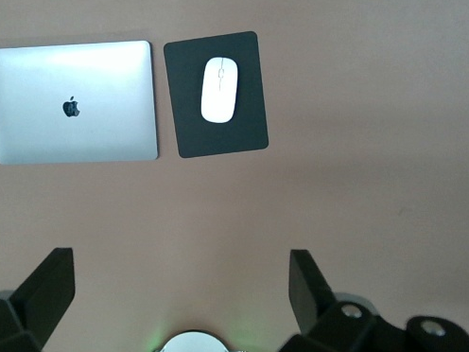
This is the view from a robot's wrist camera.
If the mouse tows the laptop behind it, which way is the pair heading in the image, right or left?
(A) right
(B) left
-> A
From the camera's view, which side of the mouse should you push, right or left, to slide it toward the laptop?
(A) right
(B) left
-> A
